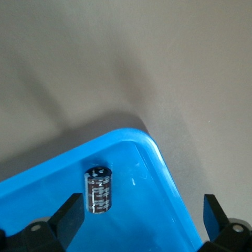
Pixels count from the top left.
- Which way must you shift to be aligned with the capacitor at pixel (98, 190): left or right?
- Left
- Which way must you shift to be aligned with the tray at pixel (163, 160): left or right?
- Right
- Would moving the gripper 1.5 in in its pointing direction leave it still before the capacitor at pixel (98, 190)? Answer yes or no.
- Yes
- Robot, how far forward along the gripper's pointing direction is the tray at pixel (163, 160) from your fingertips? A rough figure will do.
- 6 cm
